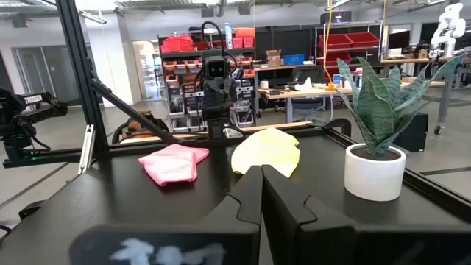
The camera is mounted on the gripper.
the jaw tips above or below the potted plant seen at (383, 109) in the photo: below
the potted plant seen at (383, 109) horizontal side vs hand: right
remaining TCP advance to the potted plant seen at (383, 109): 26.1 cm
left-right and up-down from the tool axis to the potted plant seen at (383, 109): 21.4 cm to the right and 3.8 cm down
